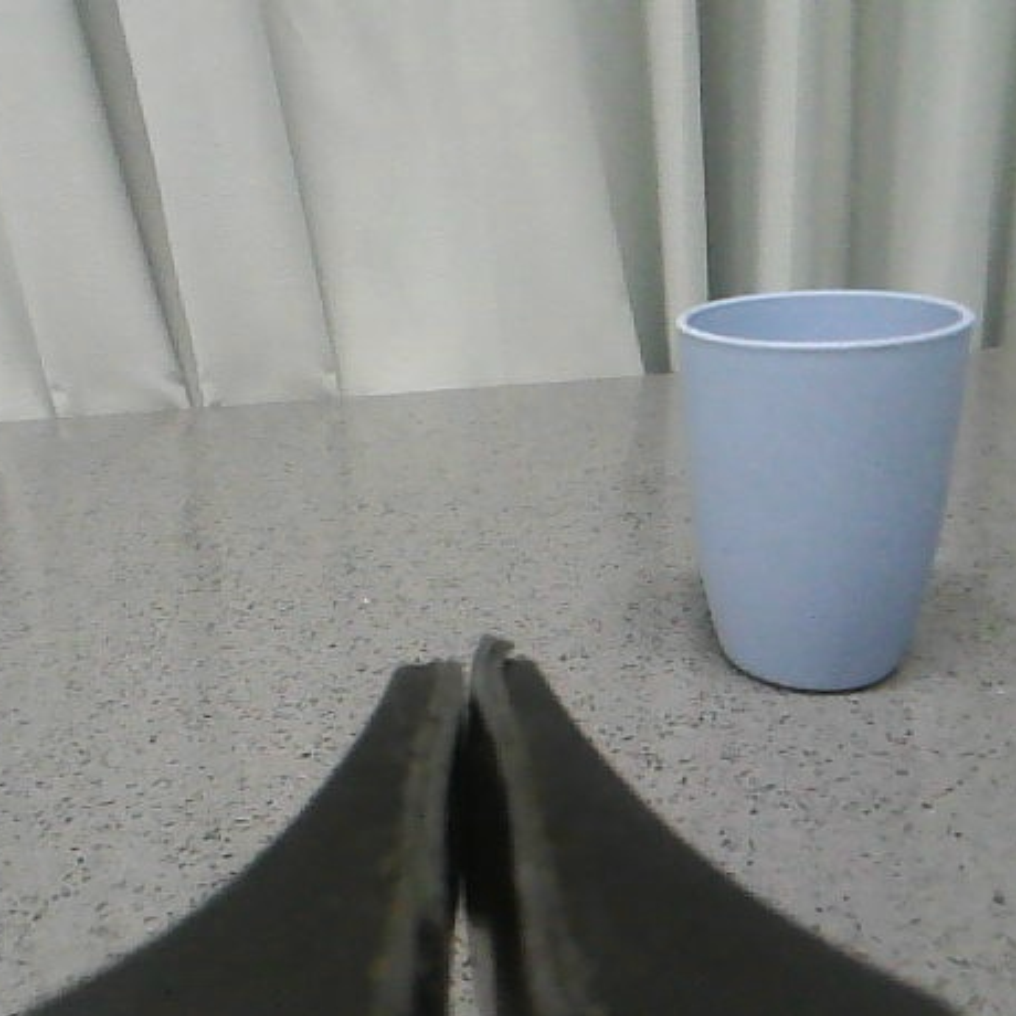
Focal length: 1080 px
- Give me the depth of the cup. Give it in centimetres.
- approx. 27.2 centimeters
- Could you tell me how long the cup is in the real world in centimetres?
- approx. 12.1 centimeters
